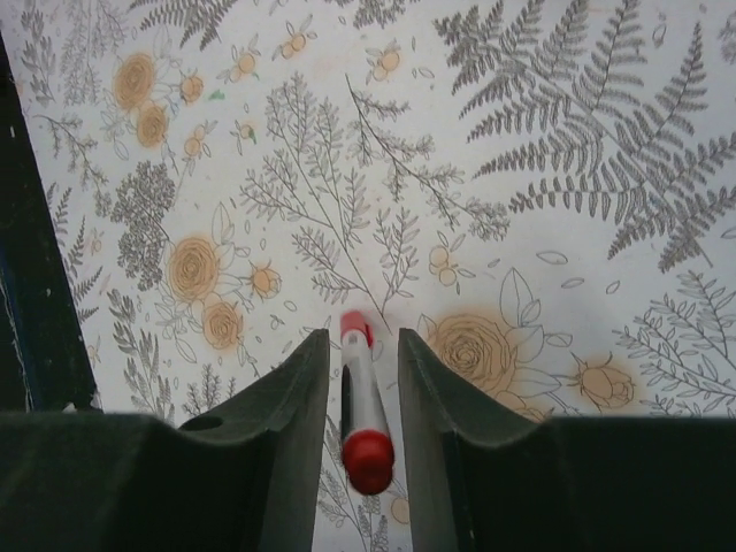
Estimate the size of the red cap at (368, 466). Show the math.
Actual size ~ 1.1 cm
Opposite edges: (368, 429), (368, 495)
Size in pixels = 495 - 429 = 66 px
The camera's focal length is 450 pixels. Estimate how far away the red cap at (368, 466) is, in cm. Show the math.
Distance = focal length * actual size / size in pixels = 450 * 1.1 / 66 = 7.5 cm
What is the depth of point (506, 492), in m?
0.048
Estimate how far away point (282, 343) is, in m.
0.243
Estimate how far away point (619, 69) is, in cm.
18.6
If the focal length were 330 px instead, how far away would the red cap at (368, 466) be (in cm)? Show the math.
Distance = focal length * actual size / size in pixels = 330 * 1.1 / 66 = 5.5 cm
